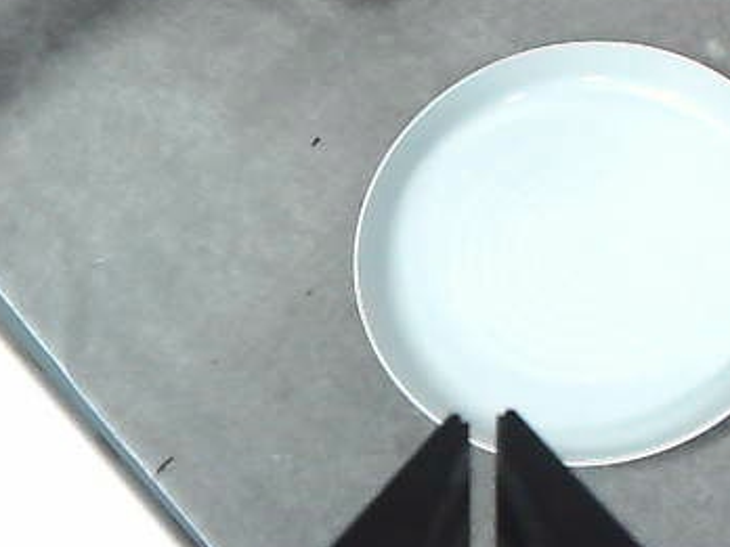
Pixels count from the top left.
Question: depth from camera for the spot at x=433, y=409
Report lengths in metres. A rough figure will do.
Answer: That's 0.37 m.

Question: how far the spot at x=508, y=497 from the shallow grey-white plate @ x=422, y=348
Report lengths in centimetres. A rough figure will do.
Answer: I'd say 29 cm.

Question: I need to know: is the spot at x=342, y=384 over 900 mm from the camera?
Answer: Nope

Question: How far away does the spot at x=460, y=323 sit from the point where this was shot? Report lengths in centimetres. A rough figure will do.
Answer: 39 cm or so.

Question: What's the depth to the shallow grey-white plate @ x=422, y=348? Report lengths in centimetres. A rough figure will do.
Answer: 39 cm or so.

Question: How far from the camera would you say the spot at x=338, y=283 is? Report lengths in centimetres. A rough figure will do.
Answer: Roughly 42 cm.

